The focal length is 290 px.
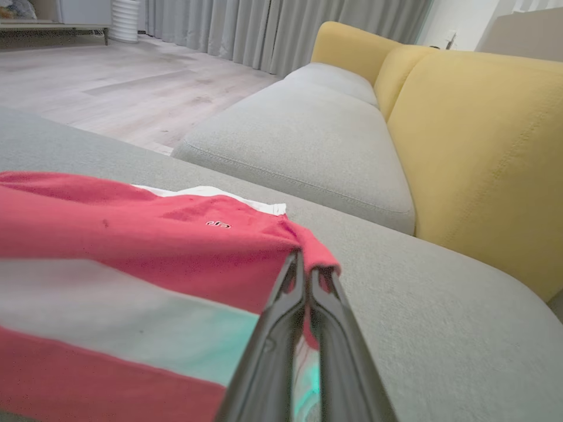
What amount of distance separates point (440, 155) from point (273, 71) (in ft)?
10.975

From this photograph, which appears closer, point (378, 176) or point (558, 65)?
point (558, 65)

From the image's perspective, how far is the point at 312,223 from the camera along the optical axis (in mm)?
390

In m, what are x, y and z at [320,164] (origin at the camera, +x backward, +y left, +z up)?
(-0.640, -0.086, 0.100)

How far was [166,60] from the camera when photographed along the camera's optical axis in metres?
2.811

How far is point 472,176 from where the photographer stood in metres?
0.515

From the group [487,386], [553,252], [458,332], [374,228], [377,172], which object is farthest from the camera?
[377,172]

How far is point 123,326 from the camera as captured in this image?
0.196m

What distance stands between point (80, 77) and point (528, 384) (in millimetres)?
2392

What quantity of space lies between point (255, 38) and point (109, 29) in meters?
1.469

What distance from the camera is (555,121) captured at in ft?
1.357

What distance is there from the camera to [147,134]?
141.7 cm

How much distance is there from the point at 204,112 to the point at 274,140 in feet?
4.424

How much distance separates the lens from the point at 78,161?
0.388 meters

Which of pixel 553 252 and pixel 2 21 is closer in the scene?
pixel 553 252

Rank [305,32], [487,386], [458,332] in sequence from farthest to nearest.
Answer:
[305,32] > [458,332] > [487,386]

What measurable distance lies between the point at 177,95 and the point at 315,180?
173.8 cm

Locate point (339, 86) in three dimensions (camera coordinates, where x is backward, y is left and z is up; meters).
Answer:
(-1.635, -0.322, 0.688)

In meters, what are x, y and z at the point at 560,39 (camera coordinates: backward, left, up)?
(-0.838, -0.869, 0.542)

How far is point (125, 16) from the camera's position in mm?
2927

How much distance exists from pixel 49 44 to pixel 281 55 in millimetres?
2188

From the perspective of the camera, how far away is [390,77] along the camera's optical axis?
1.767 metres
